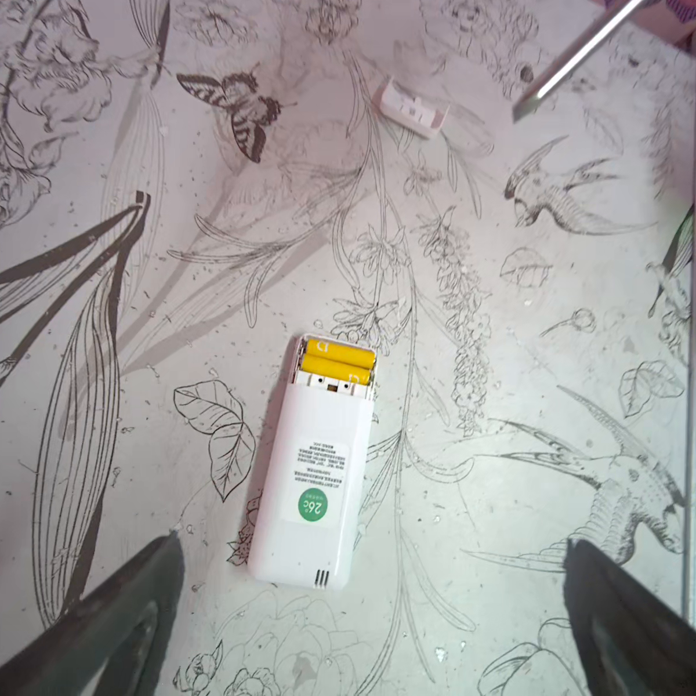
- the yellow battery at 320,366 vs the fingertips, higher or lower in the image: higher
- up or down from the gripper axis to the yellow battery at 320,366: down
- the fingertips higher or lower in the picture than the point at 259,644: higher
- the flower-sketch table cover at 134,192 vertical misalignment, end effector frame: up 53 mm
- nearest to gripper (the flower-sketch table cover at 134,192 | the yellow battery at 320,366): the yellow battery
